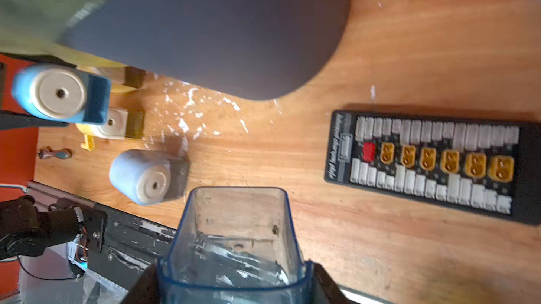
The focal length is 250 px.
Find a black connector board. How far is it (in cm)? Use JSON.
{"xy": [463, 164], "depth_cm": 19.1}
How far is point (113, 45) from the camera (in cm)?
14.0
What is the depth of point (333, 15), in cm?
22.4
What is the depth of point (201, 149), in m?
0.362
